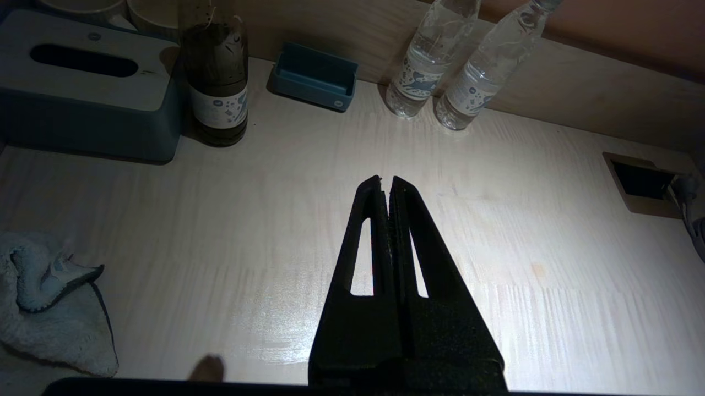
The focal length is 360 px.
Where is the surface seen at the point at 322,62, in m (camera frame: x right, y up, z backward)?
(-0.044, 0.202, -0.508)

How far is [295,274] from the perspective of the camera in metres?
0.39

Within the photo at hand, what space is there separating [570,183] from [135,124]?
0.64m

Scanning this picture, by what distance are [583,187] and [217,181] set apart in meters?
0.59

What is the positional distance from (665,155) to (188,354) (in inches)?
36.85

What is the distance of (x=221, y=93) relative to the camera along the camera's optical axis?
0.36 m

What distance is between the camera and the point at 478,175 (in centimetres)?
55.4

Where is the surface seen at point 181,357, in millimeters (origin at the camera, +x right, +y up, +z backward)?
(-158, -141, -326)

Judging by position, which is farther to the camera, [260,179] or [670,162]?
[670,162]

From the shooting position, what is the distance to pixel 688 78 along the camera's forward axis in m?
0.60

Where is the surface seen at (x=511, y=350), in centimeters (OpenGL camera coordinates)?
(19.0, -17.7, -42.8)

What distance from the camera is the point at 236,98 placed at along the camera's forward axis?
38.1cm

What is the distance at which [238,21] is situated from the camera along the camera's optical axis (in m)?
0.32

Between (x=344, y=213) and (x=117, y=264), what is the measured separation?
24.7cm

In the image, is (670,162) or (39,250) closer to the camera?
(39,250)

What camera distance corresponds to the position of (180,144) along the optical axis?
0.43m

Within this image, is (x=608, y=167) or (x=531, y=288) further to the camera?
(x=608, y=167)

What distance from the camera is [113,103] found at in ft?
1.07

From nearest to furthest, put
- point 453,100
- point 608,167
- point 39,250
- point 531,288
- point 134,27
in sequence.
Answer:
point 39,250 < point 134,27 < point 531,288 < point 453,100 < point 608,167

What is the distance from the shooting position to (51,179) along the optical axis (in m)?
0.37

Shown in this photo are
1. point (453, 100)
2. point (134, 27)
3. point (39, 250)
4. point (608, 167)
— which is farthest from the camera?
point (608, 167)

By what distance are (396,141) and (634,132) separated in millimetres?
526

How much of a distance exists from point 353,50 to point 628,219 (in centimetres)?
54.2
